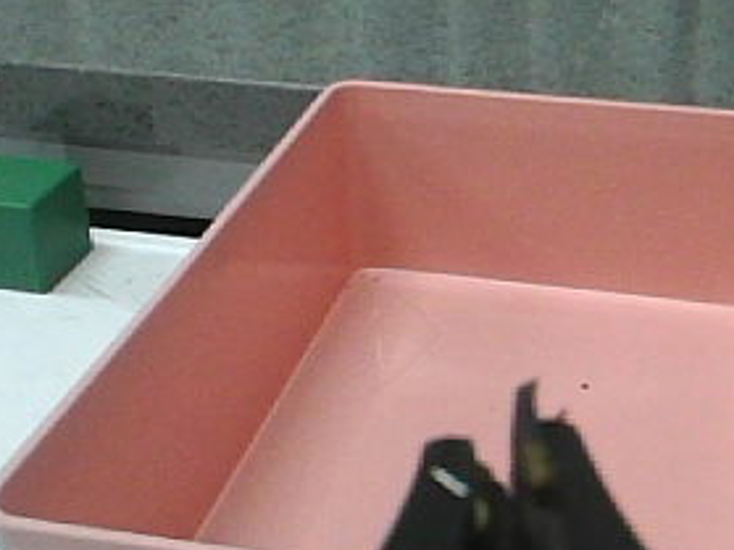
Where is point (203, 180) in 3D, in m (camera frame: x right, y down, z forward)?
(-0.085, -0.050, 0.684)

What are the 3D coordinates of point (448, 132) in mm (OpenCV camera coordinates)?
(38, -67, 603)

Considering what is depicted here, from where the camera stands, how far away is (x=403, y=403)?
558mm

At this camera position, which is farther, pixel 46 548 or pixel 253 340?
pixel 253 340

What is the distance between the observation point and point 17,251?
2.136ft

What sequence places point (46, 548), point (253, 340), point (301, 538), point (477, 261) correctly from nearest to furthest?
point (46, 548) < point (301, 538) < point (253, 340) < point (477, 261)

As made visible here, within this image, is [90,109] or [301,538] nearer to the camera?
[301,538]

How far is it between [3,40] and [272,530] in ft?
1.120

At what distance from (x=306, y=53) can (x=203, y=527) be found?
0.275m

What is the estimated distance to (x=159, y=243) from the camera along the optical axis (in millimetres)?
702

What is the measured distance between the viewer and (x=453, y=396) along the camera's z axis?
1.844 ft

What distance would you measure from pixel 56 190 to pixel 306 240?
14.9 centimetres

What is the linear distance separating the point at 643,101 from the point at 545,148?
0.190ft

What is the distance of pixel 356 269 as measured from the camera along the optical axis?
65.1 centimetres

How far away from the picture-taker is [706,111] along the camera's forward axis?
565mm

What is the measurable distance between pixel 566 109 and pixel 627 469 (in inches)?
6.56

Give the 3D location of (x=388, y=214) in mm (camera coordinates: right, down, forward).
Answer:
(10, -30, 636)

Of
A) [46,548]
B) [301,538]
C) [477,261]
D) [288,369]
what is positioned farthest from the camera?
[477,261]

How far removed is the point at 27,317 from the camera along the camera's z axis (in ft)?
2.110

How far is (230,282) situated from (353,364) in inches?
3.84

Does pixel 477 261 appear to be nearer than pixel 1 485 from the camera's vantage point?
No

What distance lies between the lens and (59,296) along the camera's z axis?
2.159 ft

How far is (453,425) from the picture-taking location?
544mm
